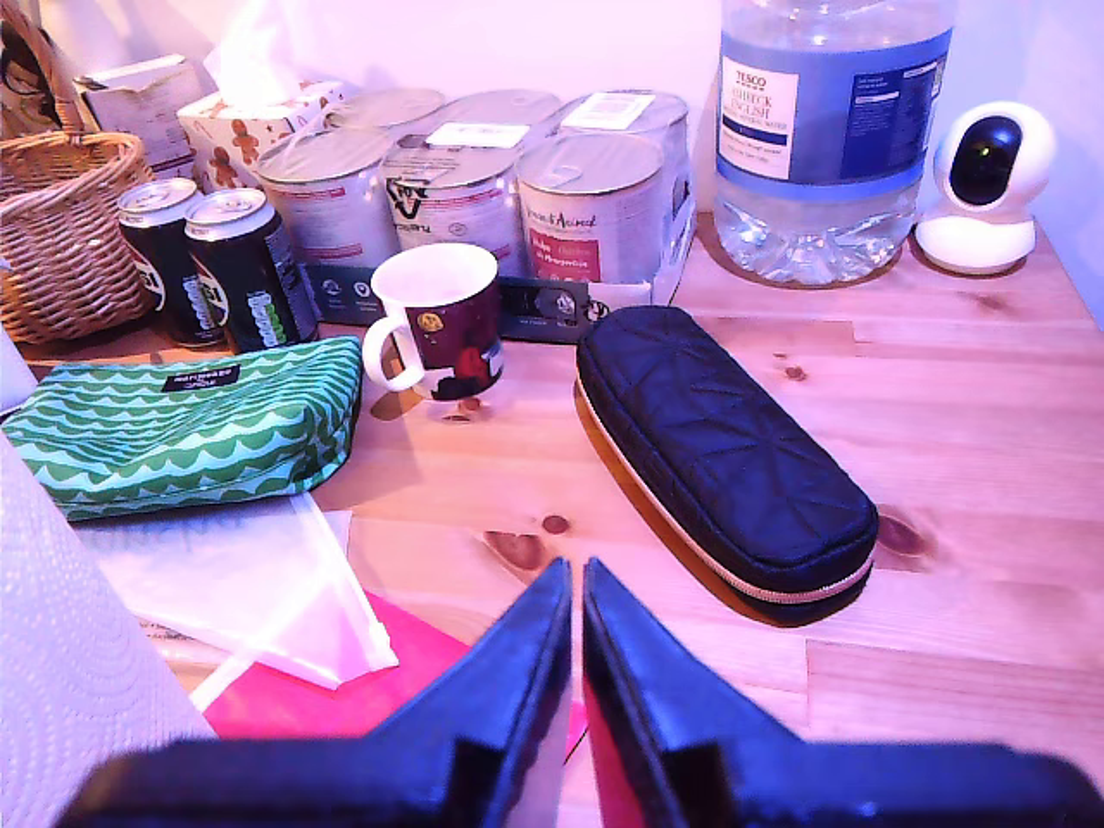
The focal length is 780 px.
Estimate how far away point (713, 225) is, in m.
0.702
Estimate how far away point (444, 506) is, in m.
0.453
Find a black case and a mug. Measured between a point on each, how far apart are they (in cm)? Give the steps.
Black case: pixel (725, 449), depth ≈ 40.0 cm
Mug: pixel (440, 318), depth ≈ 48.5 cm
Gap in the image plane ≈ 17.8 cm
Depth gap = 48.5 - 40.0 = 8.5 cm
Distance = sqrt(gap in the image plane^2 + depth gap^2) = sqrt(17.8^2 + 8.5^2) = 19.7 cm
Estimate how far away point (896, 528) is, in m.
0.409
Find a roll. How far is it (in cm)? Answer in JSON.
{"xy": [69, 692], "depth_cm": 20.8}
